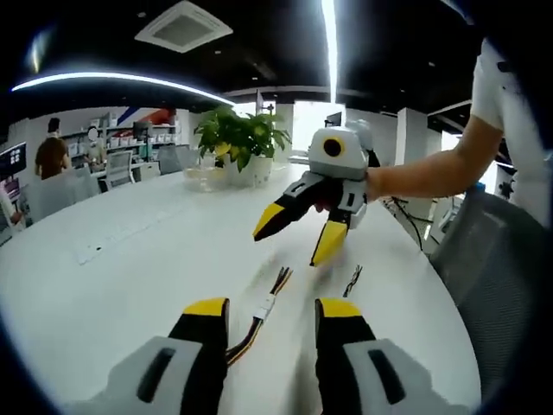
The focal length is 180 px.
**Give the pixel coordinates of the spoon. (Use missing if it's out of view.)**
missing

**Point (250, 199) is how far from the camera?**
I'd say 541 mm.

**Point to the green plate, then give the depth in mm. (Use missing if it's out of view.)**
missing

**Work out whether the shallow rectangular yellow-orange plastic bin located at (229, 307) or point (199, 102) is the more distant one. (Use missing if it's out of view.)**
missing

